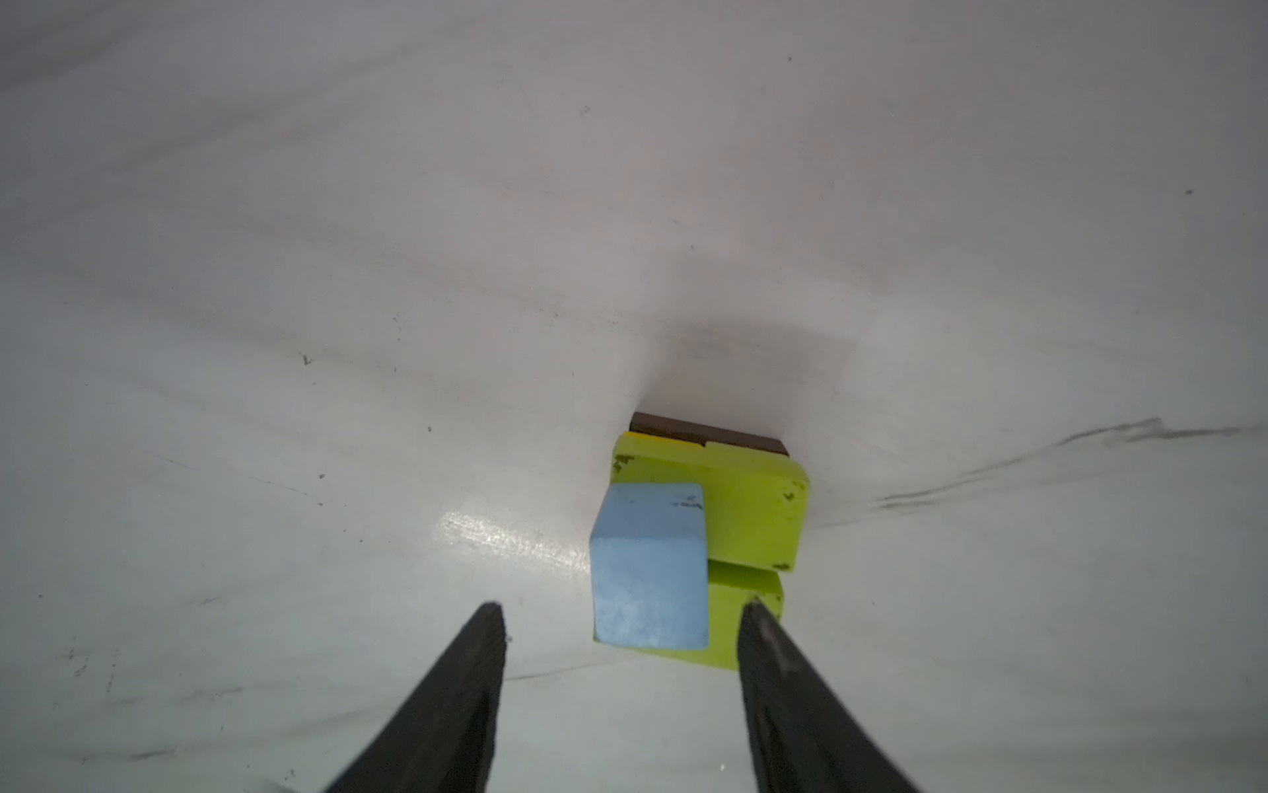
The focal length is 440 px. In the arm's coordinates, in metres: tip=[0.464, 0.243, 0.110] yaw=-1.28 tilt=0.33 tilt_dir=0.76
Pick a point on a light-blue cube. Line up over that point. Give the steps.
Light-blue cube: pixel (649, 557)
Going straight down, the gripper lands at: (624, 578)
Gap right in the picture ≈ 0.006 m
Gap up in the picture ≈ 0.006 m
Picture right, in the arm's axes = (cos(yaw), sin(yaw)) = (cos(-1.28), sin(-1.28)) = (0.287, -0.958)
Picture up, in the arm's axes = (-sin(yaw), cos(yaw)) = (0.958, 0.287)
Move = gap right × picture right + gap up × picture up = 0.006 × (0.287, -0.958) + 0.006 × (0.958, 0.287) = (0.007, -0.004) m
New position = tip + move = (0.464, 0.243) + (0.007, -0.004) = (0.471, 0.239) m
Length of the move = √(0.007² + (-0.004)²) = 0.008 m
Lined up before moving (within 0.02 m)? 0.008 < 0.02, so yes
